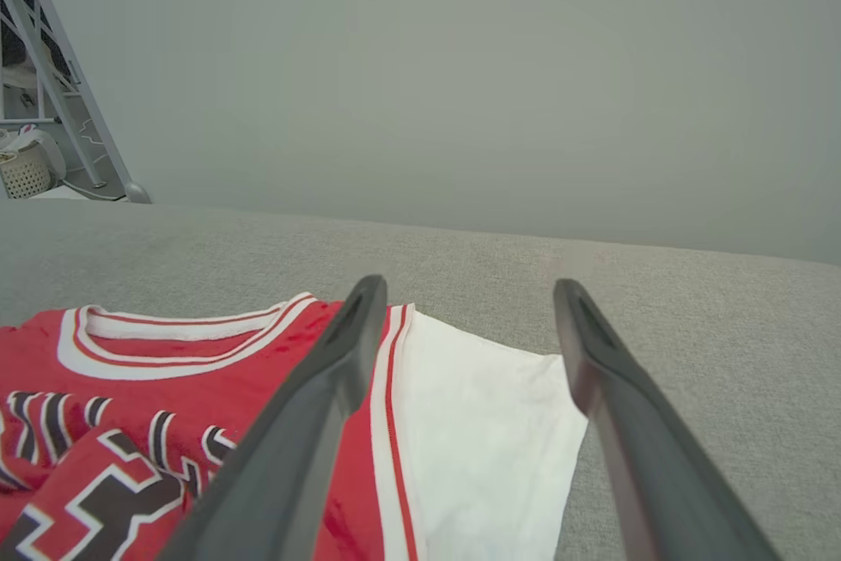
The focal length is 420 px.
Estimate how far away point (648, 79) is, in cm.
44.0
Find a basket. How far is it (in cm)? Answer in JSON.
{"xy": [26, 173], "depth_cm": 106.7}
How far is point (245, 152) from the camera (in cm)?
61.5
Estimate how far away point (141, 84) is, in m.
0.591
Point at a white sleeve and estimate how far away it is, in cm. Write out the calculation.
Position in the image: (487, 417)
Edges: (397, 435), (582, 435)
Size in pixels = 582 - 397 = 185 px
Physical size ≈ 9.3 cm
Distance from the camera = focal length * physical size / size in pixels = 420 * 9.3 / 185 = 21.1 cm
